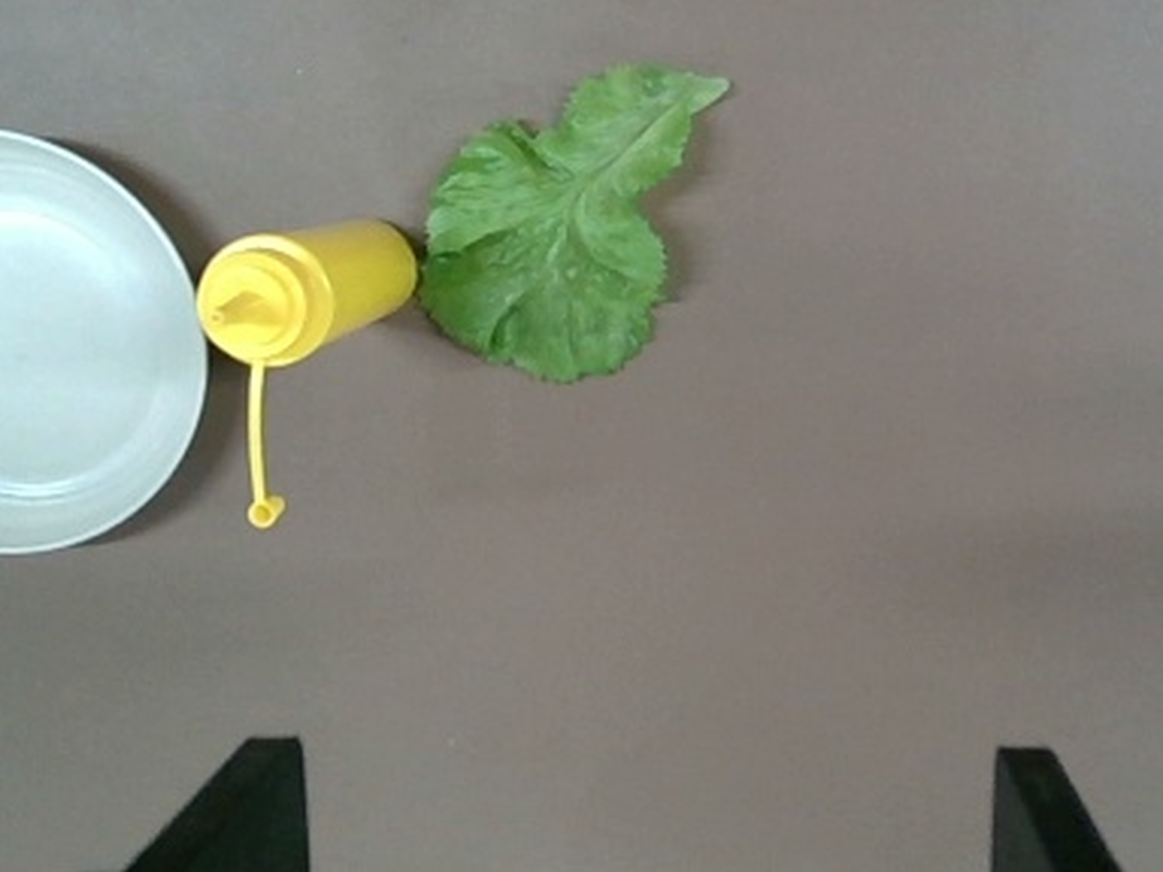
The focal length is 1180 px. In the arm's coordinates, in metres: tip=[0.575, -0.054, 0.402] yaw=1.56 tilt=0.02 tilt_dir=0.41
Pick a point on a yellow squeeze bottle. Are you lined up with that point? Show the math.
Yellow squeeze bottle: at (283, 295)
Where the gripper would land: (701, 363)
Gap right in the image ≈ -0.142 m
Gap up in the image ≈ 0.047 m
Image right, in the arm's axes = (cos(yaw), sin(yaw)) = (cos(1.56), sin(1.56)) = (0.011, 1.000)
Image up, in the arm's axes = (-sin(yaw), cos(yaw)) = (-1.000, 0.011)
Move = gap right · image right + gap up · image up = -0.142 · (0.011, 1.000) + 0.047 · (-1.000, 0.011) = (-0.049, -0.141) m
Target = tip + move = (0.575, -0.054) + (-0.049, -0.141) = (0.526, -0.195) m
Distance to move = √((-0.049)² + (-0.141)²) = 0.149 m
Lined up (within 0.02 m)? 0.149 ≥ 0.02, so no
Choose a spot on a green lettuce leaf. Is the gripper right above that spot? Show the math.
Green lettuce leaf: at (543, 274)
Where the gripper would land: (701, 363)
Gap right in the image ≈ -0.072 m
Gap up in the image ≈ 0.044 m
Image right, in the arm's axes = (cos(yaw), sin(yaw)) = (cos(1.56), sin(1.56)) = (0.011, 1.000)
Image up, in the arm's axes = (-sin(yaw), cos(yaw)) = (-1.000, 0.011)
Move = gap right · image right + gap up · image up = -0.072 · (0.011, 1.000) + 0.044 · (-1.000, 0.011) = (-0.045, -0.072) m
Target = tip + move = (0.575, -0.054) + (-0.045, -0.072) = (0.530, -0.126) m
Distance to move = √((-0.045)² + (-0.072)²) = 0.085 m
Lined up (within 0.02 m)? 0.085 ≥ 0.02, so no
